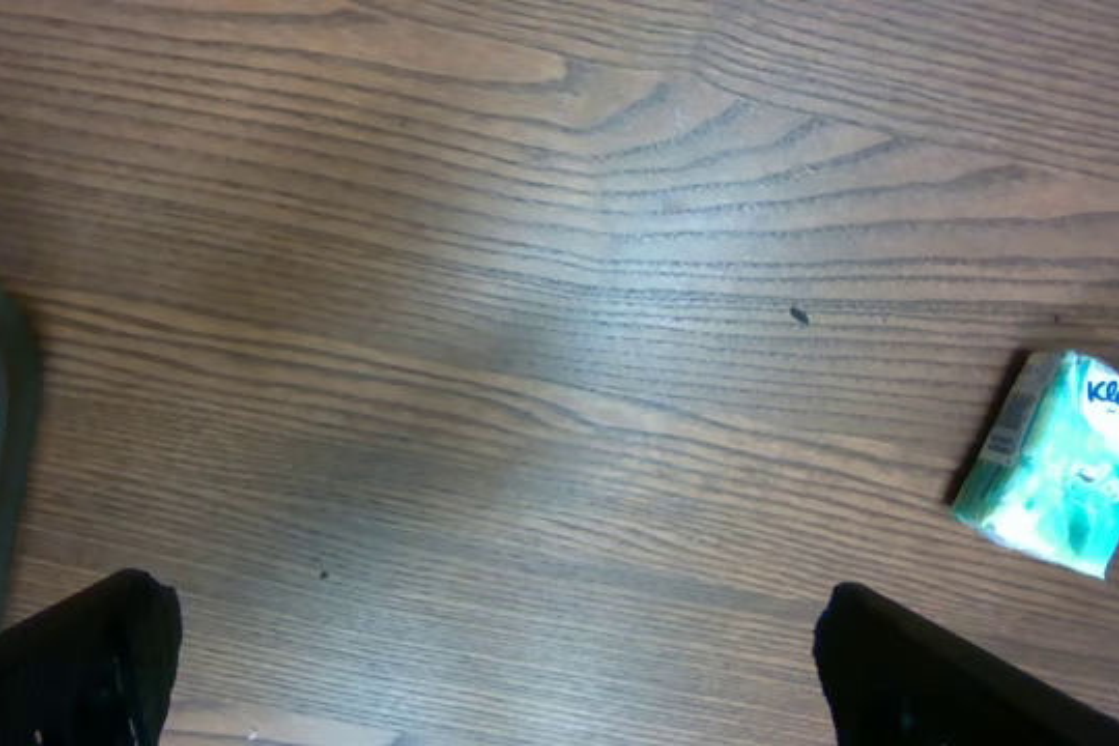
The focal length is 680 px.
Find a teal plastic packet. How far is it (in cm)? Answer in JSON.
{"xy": [1055, 488], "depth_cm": 25.0}
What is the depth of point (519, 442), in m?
0.271
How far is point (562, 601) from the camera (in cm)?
28.2
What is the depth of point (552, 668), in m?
0.287
